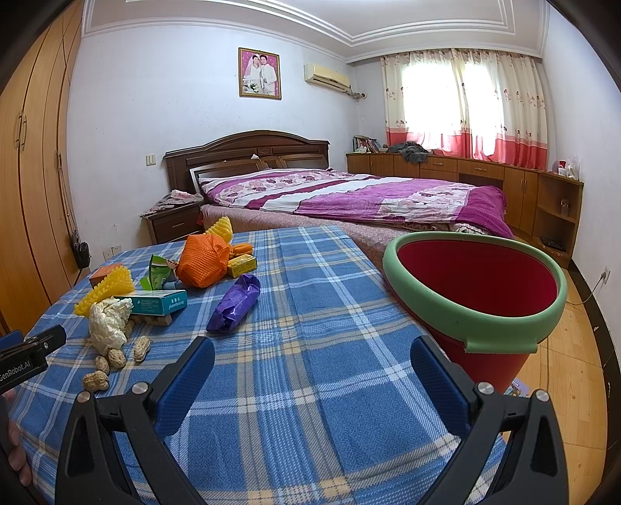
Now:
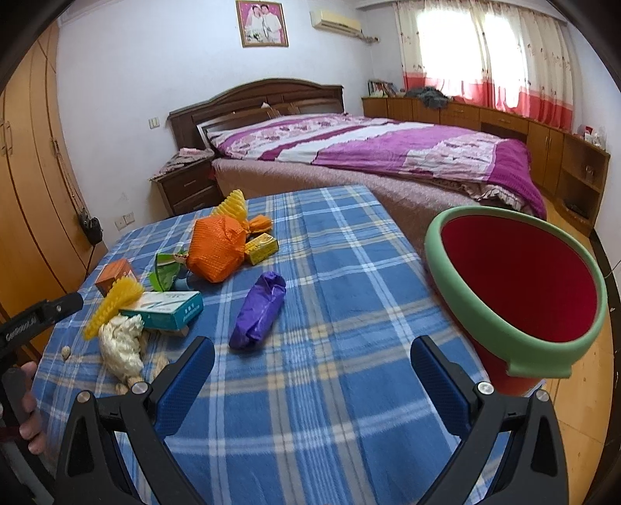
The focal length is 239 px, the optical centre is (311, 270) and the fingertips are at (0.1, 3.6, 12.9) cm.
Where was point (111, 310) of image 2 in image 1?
[105, 292]
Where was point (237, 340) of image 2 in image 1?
[214, 322]
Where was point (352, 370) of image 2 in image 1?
[314, 347]
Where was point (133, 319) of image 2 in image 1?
[124, 300]
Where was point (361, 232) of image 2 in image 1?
[330, 256]
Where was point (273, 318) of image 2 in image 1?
[247, 309]
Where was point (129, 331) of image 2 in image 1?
[119, 309]
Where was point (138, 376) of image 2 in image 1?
[119, 349]
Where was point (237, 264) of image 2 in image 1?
[220, 276]
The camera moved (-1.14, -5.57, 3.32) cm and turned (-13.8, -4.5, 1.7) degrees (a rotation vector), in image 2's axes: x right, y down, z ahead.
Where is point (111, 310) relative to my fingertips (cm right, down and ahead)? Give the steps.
In image 1: (105, 292)
Lens distortion: large, but it mostly cancels out here
With the camera's turn undone = (105, 292) rotated by (13.8, 4.5, -1.7) degrees = (135, 240)
Disparity in y = 240 - 310 = -70 px
Pixels from centre = 240 - 270 = -30 px
Depth = (focal length * move down - pixels from centre * move ahead) / disparity = (239 * (-5.57) - (-30) * 3.32) / (-70) = (-1331.23 - (-99.6)) / (-70) = -1231.63 / (-70) = 17.6 cm
Right of the camera ≈ -20.2 cm
Down from the camera ≈ 4.1 cm
Offset = (right, down, depth) - fingertips = (-20.2, 4.1, 17.6) - (0.1, 3.6, 12.9) = (-20.3, 0.5, 4.7) cm
Is that point where the fingertips would close? no
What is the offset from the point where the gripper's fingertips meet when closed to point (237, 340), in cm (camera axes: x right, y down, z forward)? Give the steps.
In image 1: (214, 322)
Lens distortion: small
With the camera's turn undone = (214, 322) rotated by (13.8, 4.5, -1.7) degrees = (238, 265)
Disparity in y = 265 - 340 = -75 px
Pixels from centre = 265 - 270 = -5 px
Depth = (focal length * move down - pixels from centre * move ahead) / disparity = (239 * (-5.57) - (-5) * 3.32) / (-75) = (-1331.23 - (-16.6)) / (-75) = -1314.63 / (-75) = 17.5 cm
Right of the camera ≈ -5.8 cm
Down from the camera ≈ 5.5 cm
Offset = (right, down, depth) - fingertips = (-5.8, 5.5, 17.5) - (0.1, 3.6, 12.9) = (-5.9, 1.9, 4.6) cm
Is that point where the fingertips would close? no
